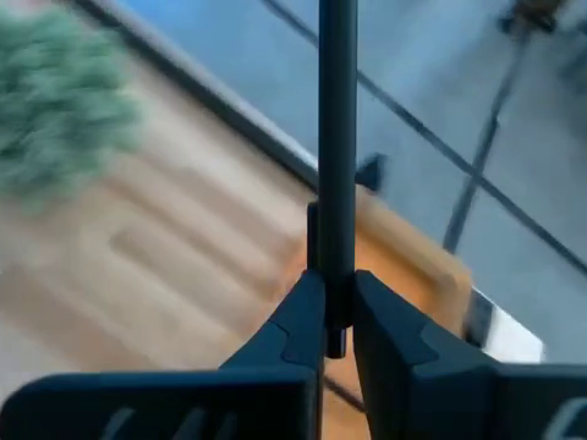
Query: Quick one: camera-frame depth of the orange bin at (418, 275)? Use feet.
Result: 1.6 ft
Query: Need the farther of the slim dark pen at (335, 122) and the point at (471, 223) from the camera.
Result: the point at (471, 223)
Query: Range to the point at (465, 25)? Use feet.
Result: 8.3 ft
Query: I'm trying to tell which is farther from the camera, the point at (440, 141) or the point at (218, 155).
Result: the point at (440, 141)
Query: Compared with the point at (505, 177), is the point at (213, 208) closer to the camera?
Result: yep
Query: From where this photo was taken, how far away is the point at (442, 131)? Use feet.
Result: 6.7 ft
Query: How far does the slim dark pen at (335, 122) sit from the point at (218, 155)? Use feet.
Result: 1.2 ft
